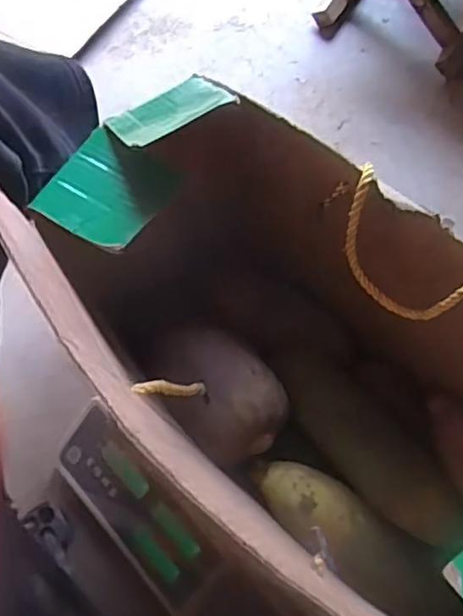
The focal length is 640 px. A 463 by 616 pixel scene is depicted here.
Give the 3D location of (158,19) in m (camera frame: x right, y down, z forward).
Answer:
(-0.106, -0.418, 0.910)

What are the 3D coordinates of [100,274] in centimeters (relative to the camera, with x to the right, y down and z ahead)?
(-10.4, -2.8, 51.7)

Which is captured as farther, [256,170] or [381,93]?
[381,93]

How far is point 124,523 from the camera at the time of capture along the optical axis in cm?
61.8

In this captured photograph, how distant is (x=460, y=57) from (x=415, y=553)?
0.67 meters

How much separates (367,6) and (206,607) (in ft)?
2.61

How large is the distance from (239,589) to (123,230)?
36.5 centimetres

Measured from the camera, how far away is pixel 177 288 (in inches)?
20.95

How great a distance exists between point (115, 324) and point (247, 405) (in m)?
0.16

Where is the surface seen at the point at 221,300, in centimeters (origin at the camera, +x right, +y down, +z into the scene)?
(-0.8, -0.7, 54.3)

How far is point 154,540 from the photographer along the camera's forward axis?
59.7cm

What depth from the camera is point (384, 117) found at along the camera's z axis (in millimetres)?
840

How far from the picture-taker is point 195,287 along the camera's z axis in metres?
0.54

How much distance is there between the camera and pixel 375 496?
462 millimetres

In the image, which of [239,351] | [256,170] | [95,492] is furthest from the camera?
[95,492]

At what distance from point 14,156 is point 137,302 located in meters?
0.19

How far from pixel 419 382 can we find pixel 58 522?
373 mm

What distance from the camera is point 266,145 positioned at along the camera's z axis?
0.38m

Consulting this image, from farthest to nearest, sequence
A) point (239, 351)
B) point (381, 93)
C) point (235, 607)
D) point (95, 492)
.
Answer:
1. point (381, 93)
2. point (95, 492)
3. point (235, 607)
4. point (239, 351)

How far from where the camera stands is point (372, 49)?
0.89m

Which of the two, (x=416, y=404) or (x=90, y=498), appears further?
(x=90, y=498)

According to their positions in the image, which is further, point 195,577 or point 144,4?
point 144,4

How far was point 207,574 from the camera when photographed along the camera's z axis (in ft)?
1.90
